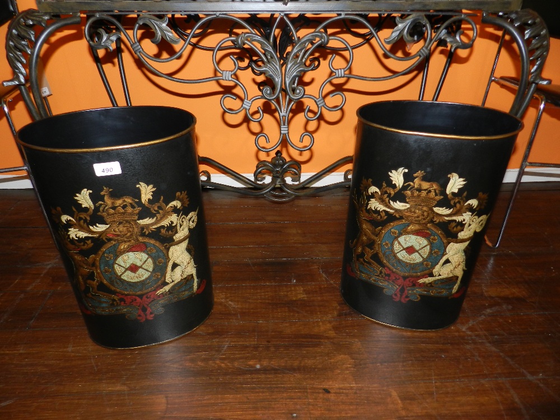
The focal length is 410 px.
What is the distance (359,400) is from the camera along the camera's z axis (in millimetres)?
781

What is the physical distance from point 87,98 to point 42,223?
456 millimetres

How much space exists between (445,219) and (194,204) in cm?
49

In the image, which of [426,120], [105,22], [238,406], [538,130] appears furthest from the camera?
[538,130]

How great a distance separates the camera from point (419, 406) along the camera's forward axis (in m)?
0.77

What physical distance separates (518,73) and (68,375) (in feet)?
5.38

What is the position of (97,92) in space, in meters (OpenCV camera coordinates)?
(-0.64, -0.41, 1.43)

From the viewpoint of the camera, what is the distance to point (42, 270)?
114 centimetres

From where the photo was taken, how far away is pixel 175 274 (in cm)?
83

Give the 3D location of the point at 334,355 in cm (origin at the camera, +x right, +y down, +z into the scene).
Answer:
(12, 31, 87)

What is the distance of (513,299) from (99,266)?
3.19 ft

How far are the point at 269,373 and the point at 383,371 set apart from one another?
232 millimetres

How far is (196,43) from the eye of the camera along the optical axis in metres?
1.33

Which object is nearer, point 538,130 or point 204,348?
point 204,348

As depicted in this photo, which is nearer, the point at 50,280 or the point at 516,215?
the point at 50,280

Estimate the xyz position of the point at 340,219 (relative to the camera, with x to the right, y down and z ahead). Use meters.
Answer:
(0.21, 0.03, 1.39)

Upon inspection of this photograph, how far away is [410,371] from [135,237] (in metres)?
0.61

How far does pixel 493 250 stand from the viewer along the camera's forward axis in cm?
123

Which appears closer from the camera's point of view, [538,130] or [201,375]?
[201,375]

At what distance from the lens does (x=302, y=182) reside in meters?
1.44

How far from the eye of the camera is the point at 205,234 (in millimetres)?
889

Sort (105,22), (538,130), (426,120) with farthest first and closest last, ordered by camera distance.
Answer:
(538,130)
(105,22)
(426,120)

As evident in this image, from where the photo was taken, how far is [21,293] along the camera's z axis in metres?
1.05
